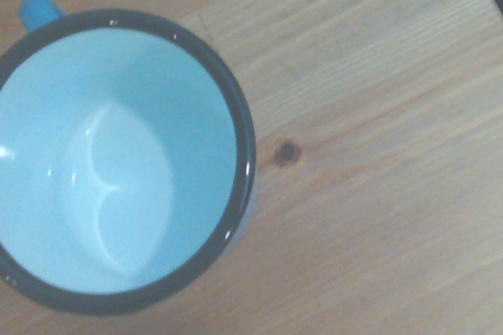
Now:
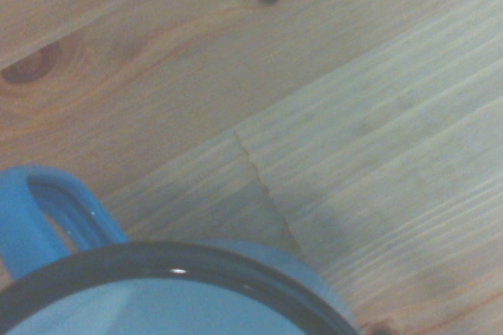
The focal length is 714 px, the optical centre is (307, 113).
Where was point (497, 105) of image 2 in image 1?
[370, 3]
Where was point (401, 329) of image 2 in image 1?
[301, 144]
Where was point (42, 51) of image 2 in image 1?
out of view
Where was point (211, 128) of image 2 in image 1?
[183, 11]
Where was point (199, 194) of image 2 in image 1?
hidden
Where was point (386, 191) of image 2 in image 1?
[295, 55]
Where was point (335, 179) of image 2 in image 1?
[263, 46]
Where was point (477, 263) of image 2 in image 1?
[352, 102]
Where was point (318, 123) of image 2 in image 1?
[254, 10]
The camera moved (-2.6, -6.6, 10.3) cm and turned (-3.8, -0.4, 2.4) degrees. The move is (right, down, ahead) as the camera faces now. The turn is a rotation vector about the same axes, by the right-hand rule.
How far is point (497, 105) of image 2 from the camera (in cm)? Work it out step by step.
In image 1: (370, 3)
Lens distortion: small
With the camera's turn undone = (370, 3) rotated by (3.8, 0.4, -2.4) degrees = (370, -49)
Shift in y = -49 − 105 = -154 px
Pixels from centre = -49 − 113 = -162 px
Depth = (focal length × move down − pixels from centre × move ahead) / shift = (714 × (-6.6) − (-162) × 10.3) / (-154) = (-4712.4 − (-1668.6)) / (-154) = -3043.8 / (-154) = 19.8 cm
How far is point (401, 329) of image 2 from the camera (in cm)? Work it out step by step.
In image 1: (301, 144)
Lens distortion: small
With the camera's turn undone = (301, 144) rotated by (3.8, 0.4, -2.4) degrees = (306, 97)
Shift in y = 97 − 329 = -232 px
Pixels from centre = 97 − 113 = -16 px
Depth = (focal length × move down − pixels from centre × move ahead) / shift = (714 × (-6.6) − (-16) × 10.3) / (-232) = (-4712.4 − (-164.8)) / (-232) = -4547.6 / (-232) = 19.6 cm
